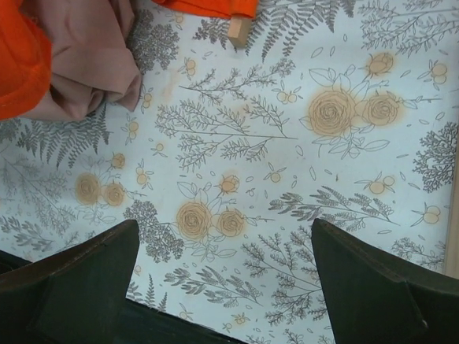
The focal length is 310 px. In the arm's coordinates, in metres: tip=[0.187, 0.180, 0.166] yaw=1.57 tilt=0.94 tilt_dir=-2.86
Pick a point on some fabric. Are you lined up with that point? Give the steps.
Fabric: pixel (221, 6)
Spot straight below the gripper: (285, 210)
Offset right in the picture ≈ -0.061 m
Offset up in the picture ≈ 0.202 m
Picture right, in the arm's axes = (cos(yaw), sin(yaw)) = (cos(1.57), sin(1.57)) = (0.001, 1.000)
Picture up, in the arm's axes = (-sin(yaw), cos(yaw)) = (-1.000, 0.001)
Move = offset right × picture right + offset up × picture up = -0.061 × (0.001, 1.000) + 0.202 × (-1.000, 0.001) = (-0.202, -0.061) m
New position = tip + move = (0.187, 0.180) + (-0.202, -0.061) = (-0.015, 0.119) m
Length of the move = √((-0.202)² + (-0.061)²) = 0.211 m
Lined up (within 0.02 m)? 0.211 ≥ 0.02, so no
